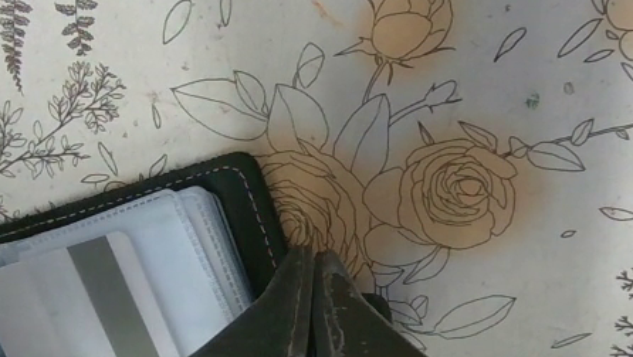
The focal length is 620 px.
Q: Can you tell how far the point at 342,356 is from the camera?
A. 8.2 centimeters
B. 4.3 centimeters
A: A
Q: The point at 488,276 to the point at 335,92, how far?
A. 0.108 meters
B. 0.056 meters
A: B
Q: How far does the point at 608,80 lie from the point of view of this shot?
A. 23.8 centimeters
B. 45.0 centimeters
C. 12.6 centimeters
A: C
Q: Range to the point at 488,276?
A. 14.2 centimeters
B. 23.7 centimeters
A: A
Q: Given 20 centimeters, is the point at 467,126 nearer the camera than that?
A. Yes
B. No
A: A
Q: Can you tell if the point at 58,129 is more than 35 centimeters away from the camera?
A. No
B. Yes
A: A
